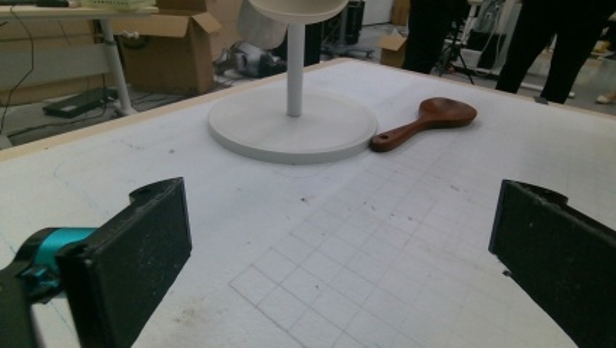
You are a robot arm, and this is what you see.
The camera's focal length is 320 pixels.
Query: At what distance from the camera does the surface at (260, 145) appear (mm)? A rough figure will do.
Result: 323 mm
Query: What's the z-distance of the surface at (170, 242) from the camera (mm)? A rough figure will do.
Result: 75 mm
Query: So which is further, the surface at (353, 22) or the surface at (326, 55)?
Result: the surface at (353, 22)
